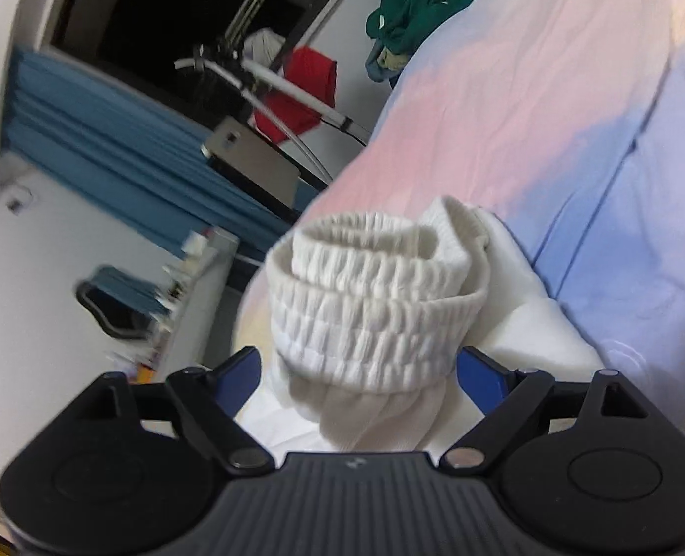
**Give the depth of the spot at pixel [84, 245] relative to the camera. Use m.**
1.891

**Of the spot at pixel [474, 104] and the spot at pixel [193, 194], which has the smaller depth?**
spot at pixel [474, 104]

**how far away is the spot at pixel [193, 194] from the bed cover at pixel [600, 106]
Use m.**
1.940

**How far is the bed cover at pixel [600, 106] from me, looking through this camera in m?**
0.226

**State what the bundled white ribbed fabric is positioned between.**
The white ribbed fabric is between the two gripper fingers.

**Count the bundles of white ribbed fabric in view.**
Just one

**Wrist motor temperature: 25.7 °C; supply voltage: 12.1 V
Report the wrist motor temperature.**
The wrist motor temperature is 25.7 °C.

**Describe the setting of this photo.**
It is a bedroom-like room, seen at a tilt, with a bed under a pastel cover.

